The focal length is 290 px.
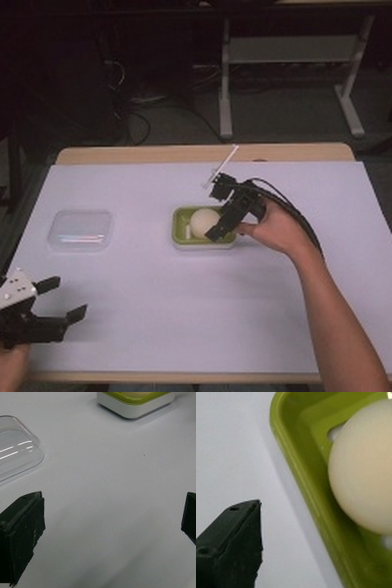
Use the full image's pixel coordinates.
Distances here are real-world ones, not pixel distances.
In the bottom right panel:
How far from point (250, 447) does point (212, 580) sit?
129 millimetres

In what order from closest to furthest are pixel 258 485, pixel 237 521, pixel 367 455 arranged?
1. pixel 237 521
2. pixel 367 455
3. pixel 258 485

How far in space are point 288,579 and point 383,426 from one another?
0.330 feet

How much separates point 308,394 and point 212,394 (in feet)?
0.26

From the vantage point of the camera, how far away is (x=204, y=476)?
0.19 m

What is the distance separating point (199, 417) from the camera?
200 millimetres

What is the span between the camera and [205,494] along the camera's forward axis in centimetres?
18.9

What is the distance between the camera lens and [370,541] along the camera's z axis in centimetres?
15.2

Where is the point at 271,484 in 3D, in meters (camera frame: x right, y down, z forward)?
(-0.013, -0.003, 0.180)

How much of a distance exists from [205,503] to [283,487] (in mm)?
51

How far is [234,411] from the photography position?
195 millimetres

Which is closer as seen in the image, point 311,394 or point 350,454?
point 350,454

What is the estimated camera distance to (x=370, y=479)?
0.12 m

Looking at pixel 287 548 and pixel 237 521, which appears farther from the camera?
pixel 287 548

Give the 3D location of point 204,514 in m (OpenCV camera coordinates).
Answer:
(-0.056, 0.016, 0.186)

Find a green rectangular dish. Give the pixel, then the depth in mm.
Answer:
(311,399), 160 mm

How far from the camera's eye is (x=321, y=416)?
0.17 m

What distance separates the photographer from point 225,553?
0.07m
